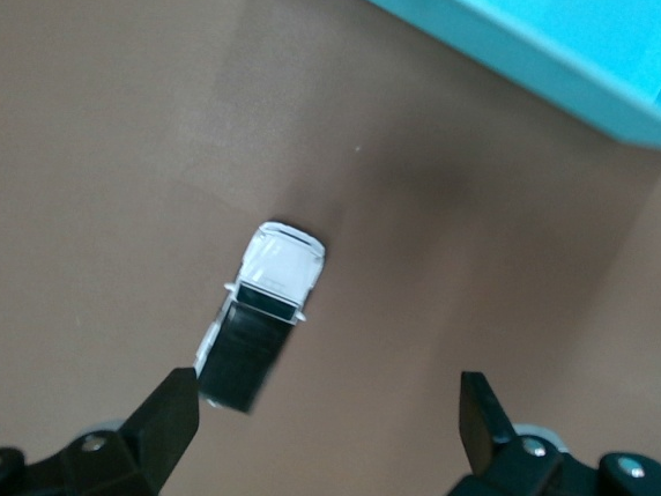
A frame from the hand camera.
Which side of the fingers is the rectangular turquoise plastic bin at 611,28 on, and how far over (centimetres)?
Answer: 19.4 cm to the right.
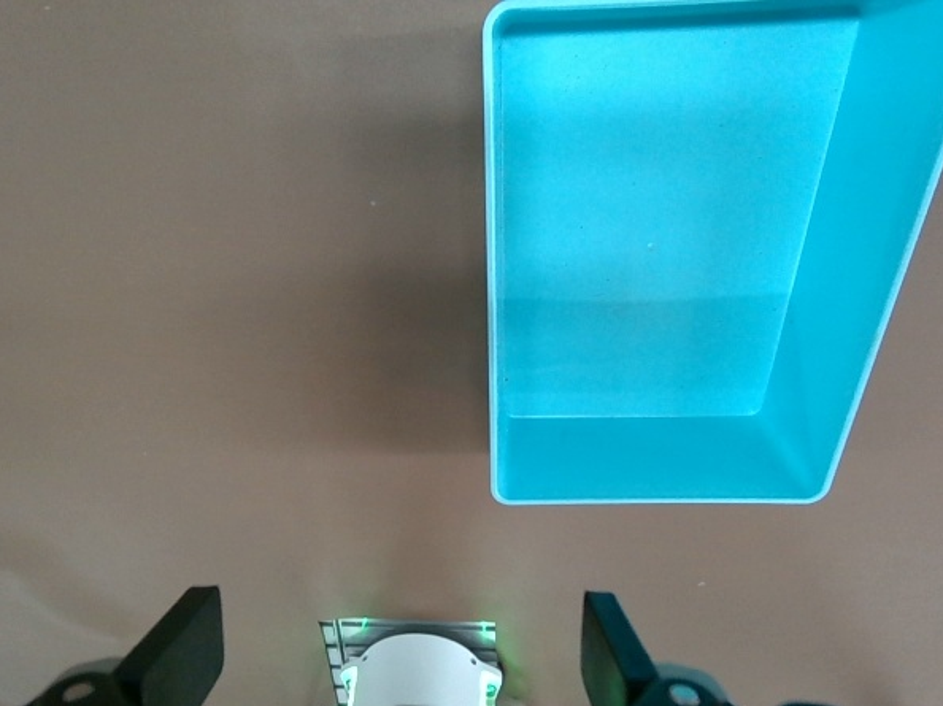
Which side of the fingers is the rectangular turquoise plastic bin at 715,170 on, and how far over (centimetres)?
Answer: 19.7 cm to the right.
